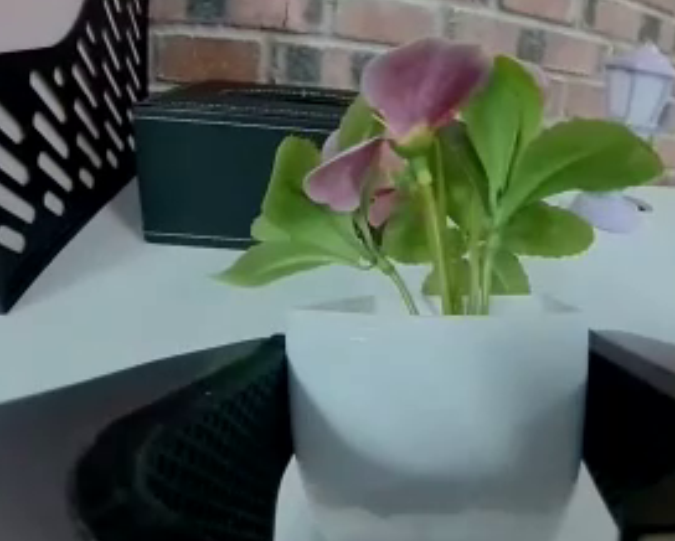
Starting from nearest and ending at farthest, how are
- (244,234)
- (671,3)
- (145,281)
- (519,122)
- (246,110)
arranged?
(519,122), (246,110), (145,281), (244,234), (671,3)

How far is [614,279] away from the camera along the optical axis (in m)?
0.251

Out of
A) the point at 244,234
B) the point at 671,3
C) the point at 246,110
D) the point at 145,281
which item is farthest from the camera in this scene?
the point at 671,3

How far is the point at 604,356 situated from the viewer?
0.070 meters

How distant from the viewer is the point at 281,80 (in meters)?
0.353

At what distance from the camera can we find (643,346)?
68 mm

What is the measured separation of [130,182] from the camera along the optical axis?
0.341m

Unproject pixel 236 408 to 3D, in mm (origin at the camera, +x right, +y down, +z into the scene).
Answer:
(-20, 27, 77)

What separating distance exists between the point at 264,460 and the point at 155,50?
0.390 m

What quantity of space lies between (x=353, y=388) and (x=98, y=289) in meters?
0.200

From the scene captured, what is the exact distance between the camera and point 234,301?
0.227m

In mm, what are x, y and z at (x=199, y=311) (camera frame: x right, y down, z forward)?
(-76, 24, 218)

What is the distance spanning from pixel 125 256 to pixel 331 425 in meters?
0.216

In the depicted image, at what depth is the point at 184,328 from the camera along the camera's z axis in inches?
8.15

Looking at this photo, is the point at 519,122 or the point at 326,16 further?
the point at 326,16

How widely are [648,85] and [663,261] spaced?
16.5cm

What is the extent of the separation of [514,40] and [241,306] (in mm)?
384

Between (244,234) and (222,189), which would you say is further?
(244,234)

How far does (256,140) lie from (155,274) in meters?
0.105

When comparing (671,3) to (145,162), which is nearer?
(145,162)

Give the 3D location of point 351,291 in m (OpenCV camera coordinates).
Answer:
(0.008, 0.013, 0.240)

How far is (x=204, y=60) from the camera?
1.109 feet

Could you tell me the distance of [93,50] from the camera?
0.230 m
